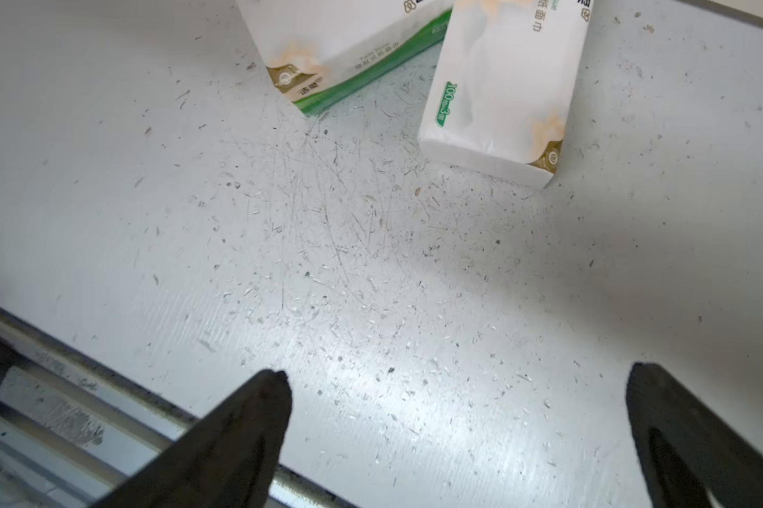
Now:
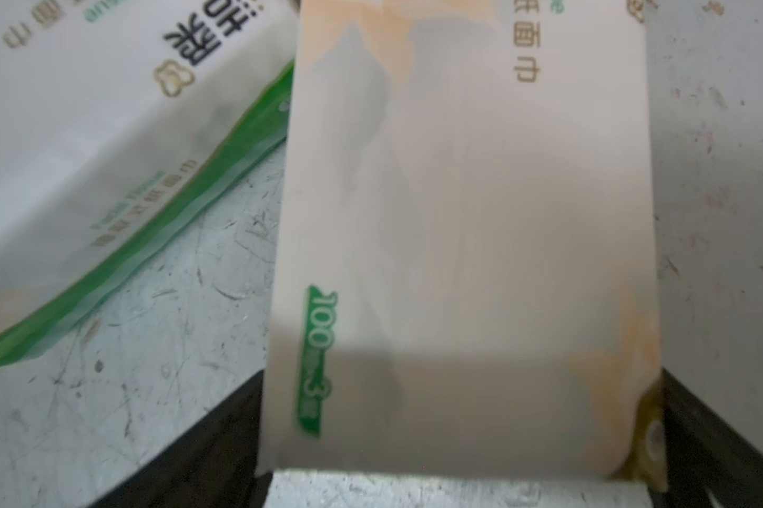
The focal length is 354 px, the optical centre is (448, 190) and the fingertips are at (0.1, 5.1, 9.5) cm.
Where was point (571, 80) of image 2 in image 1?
[549, 33]
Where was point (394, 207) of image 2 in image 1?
[481, 63]
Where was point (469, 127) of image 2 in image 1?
[511, 42]
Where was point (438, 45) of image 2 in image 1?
[507, 12]
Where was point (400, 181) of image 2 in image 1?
[484, 55]
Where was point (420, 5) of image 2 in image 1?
out of view
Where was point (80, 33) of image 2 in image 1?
out of view
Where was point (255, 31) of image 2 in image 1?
out of view
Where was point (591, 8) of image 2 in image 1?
[567, 11]
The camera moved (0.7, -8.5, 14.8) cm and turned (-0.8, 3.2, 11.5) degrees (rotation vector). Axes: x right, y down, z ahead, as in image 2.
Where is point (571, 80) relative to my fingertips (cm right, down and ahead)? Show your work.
In image 1: (549, 33)
Lens distortion: small, but non-square pixels can throw off triangulation
Estimated depth: about 8.2 cm
Right of the camera = (x - centre x) * depth / focal length = (571 - 448) * 8.2 / 354 = 2.8 cm
Down from the camera = (y - centre y) * depth / focal length = (80 - 190) * 8.2 / 354 = -2.5 cm
From the fingertips = (right, down, depth) - fingertips = (2.8, -2.5, 8.2) - (0.1, 5.1, 9.5) = (2.7, -7.6, -1.3) cm
Would the fingertips close on that exact spot? no
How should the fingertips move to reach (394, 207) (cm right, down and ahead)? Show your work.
In image 1: (481, 63)
Lens distortion: small, but non-square pixels can throw off triangulation
Estimated depth: about 7.7 cm
Right of the camera = (x - centre x) * depth / focal length = (394 - 448) * 7.7 / 354 = -1.2 cm
Down from the camera = (y - centre y) * depth / focal length = (207 - 190) * 7.7 / 354 = 0.4 cm
From the fingertips = (right, down, depth) - fingertips = (-1.2, 0.4, 7.7) - (0.1, 5.1, 9.5) = (-1.3, -4.7, -1.8) cm
Would the fingertips close on that exact spot? no
